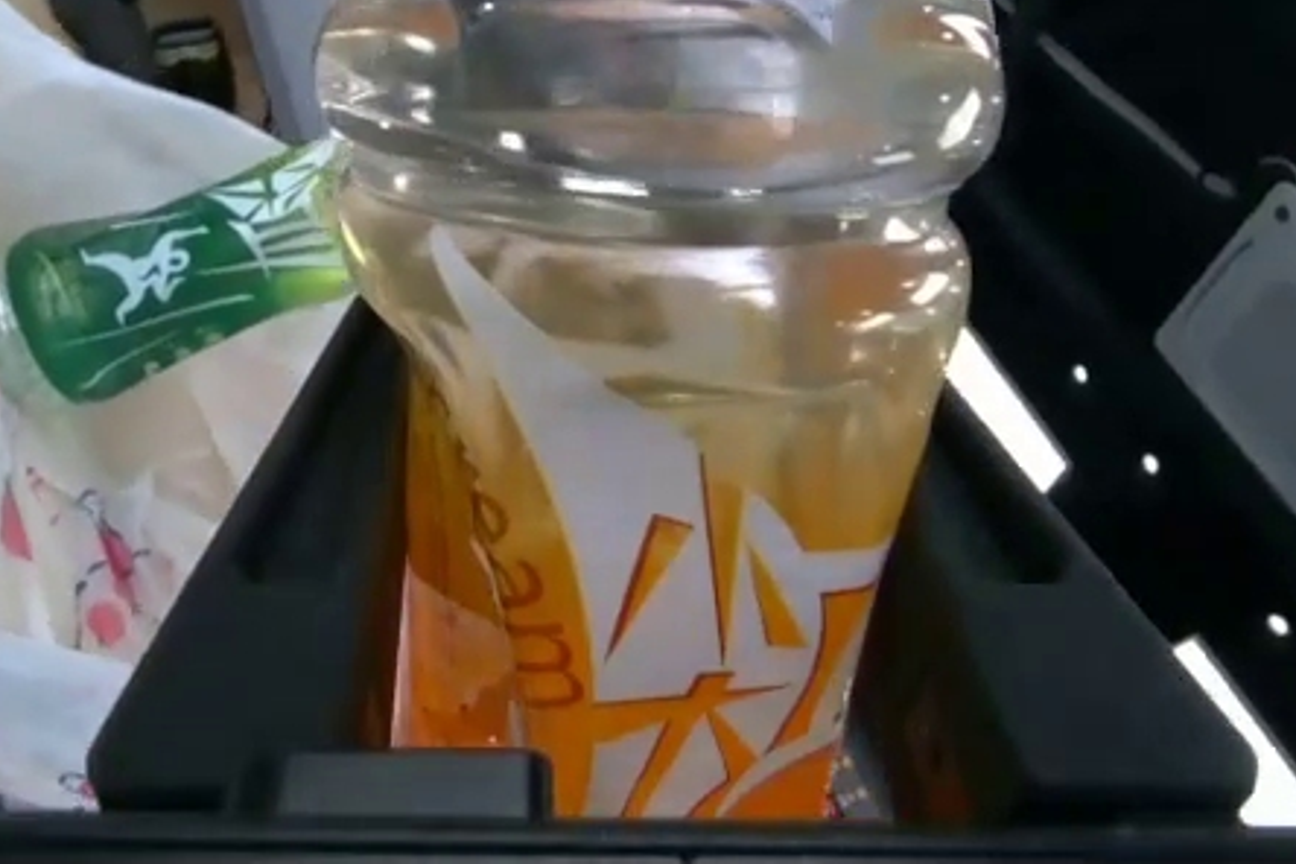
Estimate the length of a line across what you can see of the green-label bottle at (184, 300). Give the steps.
Real size ≈ 5.6 cm
Opposite edges: (155, 212), (201, 351)
Apparent size = √((201 - 155)² + (351 - 212)²) = 146 px
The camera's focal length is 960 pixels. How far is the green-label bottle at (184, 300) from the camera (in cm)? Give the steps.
Distance = focal length × real size / apparent size = 960 × 5.6 / 146 = 36.8 cm
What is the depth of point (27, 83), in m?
0.329
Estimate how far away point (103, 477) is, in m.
0.403
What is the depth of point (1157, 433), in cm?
302.7
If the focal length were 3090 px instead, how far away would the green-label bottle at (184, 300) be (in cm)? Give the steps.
Distance = focal length × real size / apparent size = 3090 × 5.6 / 146 = 118.5 cm
